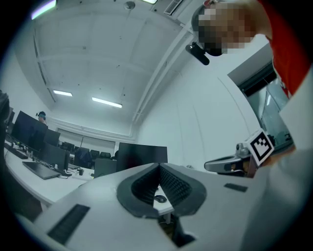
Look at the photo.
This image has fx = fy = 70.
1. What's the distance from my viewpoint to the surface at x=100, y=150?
About 3.57 m.
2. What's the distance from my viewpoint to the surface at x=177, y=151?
About 1.09 m.
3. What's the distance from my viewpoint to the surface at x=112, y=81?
About 2.29 m.
